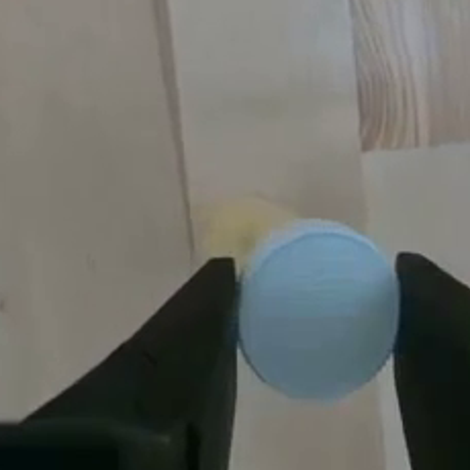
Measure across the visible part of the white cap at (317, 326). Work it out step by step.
True span ≈ 2.7 cm
Opposite edges: (313, 399), (325, 222)
Apparent span = √((325 − 313)² + (399 − 222)²) = 177 px
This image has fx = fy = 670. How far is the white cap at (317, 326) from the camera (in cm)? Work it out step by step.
Depth = focal length × true span ÷ apparent span = 670 × 2.7 ÷ 177 = 10.2 cm
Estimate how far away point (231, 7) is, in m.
0.162
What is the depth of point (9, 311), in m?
0.168
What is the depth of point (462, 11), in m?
0.163
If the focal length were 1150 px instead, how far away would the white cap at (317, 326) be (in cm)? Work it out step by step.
Depth = focal length × true span ÷ apparent span = 1150 × 2.7 ÷ 177 = 17.5 cm
